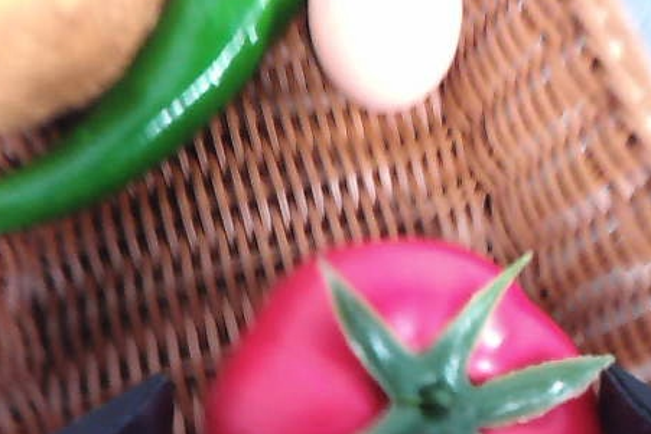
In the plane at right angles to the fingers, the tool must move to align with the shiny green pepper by 6.3 centimeters to the left and 4.9 centimeters up.
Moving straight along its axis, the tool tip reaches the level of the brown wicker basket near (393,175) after 9.2 centimeters.
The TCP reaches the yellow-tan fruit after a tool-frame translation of 8.0 centimeters to the left, 6.8 centimeters up and 4.6 centimeters forward.
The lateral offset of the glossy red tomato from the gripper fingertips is 0.2 centimeters to the right.
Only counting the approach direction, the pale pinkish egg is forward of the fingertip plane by 8.2 centimeters.
